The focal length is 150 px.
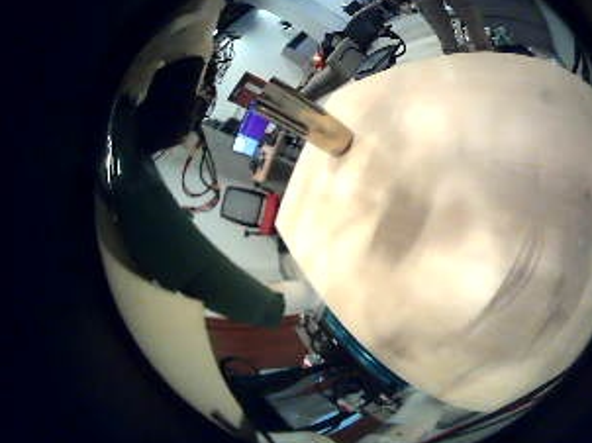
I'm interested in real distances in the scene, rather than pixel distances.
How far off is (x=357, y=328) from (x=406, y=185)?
0.277 metres

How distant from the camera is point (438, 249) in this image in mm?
130

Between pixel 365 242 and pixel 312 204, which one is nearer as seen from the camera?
pixel 365 242

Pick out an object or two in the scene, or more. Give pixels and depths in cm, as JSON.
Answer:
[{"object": "vase", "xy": [306, 118], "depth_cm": 30.2}]

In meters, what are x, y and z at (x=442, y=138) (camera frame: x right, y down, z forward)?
(0.213, -0.128, 0.124)

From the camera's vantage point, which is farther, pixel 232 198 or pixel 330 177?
pixel 232 198

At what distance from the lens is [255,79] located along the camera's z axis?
8.707ft

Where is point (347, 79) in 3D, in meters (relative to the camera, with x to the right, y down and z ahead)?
(0.698, -2.690, 1.913)

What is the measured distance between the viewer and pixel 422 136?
0.156m

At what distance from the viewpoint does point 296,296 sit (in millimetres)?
480

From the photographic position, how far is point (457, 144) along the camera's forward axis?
10.2 cm

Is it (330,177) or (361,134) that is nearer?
(361,134)

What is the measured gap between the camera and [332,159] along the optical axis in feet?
1.288

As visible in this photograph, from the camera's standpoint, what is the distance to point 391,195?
207mm

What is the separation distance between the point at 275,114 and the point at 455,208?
0.391m

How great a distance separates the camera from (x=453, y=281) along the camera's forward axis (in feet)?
0.346

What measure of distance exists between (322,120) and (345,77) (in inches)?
115.99

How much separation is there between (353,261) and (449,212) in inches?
7.47
